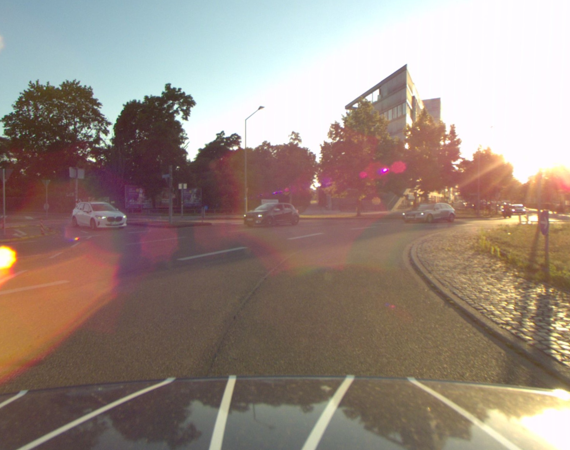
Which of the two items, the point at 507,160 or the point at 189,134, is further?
the point at 507,160

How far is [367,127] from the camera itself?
125 ft

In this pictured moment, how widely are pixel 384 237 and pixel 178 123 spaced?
30801mm

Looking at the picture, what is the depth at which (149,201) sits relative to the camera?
40446 millimetres

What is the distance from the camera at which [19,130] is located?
45.7 metres

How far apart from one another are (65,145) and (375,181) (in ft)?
147

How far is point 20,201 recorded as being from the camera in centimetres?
4257

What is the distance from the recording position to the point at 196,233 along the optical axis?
17720mm

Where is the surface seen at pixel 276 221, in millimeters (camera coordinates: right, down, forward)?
(-687, -252, 21237)

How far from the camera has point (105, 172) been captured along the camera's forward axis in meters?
42.0

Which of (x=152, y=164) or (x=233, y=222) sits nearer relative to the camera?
(x=233, y=222)

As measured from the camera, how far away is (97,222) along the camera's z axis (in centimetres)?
1745

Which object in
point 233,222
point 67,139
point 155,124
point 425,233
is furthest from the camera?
point 67,139

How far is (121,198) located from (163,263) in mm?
33964

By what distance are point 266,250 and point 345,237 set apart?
5432 millimetres

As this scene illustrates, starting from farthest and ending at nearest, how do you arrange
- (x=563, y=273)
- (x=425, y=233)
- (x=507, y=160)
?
(x=507, y=160), (x=425, y=233), (x=563, y=273)

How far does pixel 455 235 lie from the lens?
15.8 metres

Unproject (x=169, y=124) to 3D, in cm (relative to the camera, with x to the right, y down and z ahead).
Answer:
(-1370, -1175, 3853)

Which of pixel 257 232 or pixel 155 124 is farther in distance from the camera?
pixel 155 124

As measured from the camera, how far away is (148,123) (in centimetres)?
3770

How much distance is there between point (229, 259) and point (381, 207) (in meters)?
58.3

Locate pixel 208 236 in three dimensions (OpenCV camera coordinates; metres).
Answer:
(-3.62, 0.53, 15.78)

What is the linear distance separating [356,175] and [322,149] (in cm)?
606
